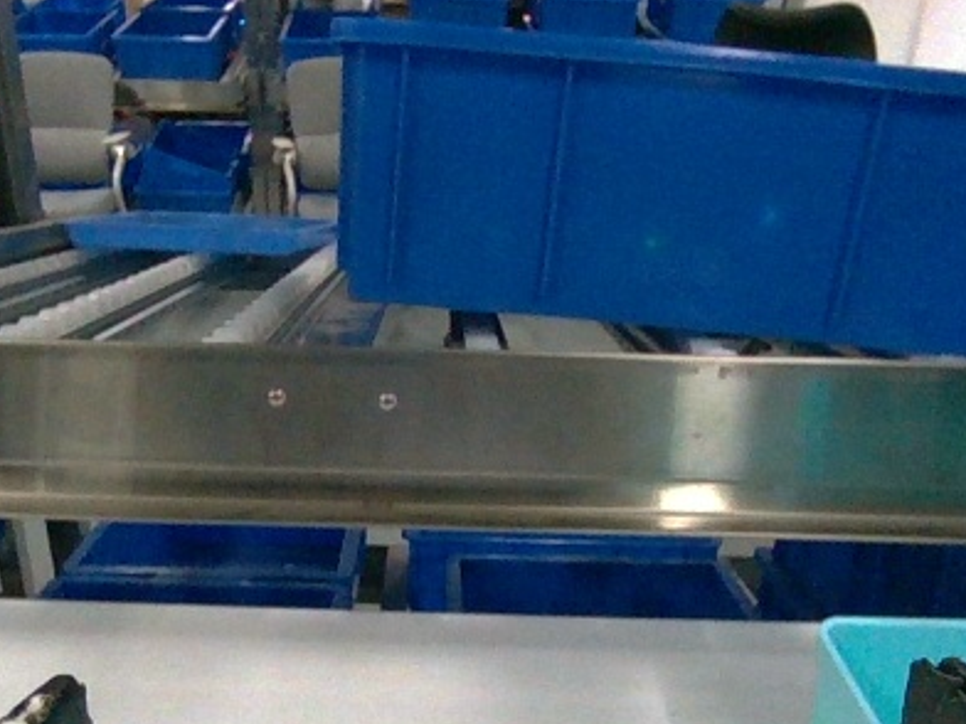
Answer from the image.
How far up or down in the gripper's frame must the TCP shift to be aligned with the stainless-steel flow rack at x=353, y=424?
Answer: The gripper's vertical error to the stainless-steel flow rack at x=353, y=424, expressed in its own frame, is 15.8 cm down.
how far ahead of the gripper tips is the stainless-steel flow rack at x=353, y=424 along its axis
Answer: That'd be 36.9 cm.
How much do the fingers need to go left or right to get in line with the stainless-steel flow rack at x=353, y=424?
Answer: Roughly 4.1 cm to the left for the stainless-steel flow rack at x=353, y=424.
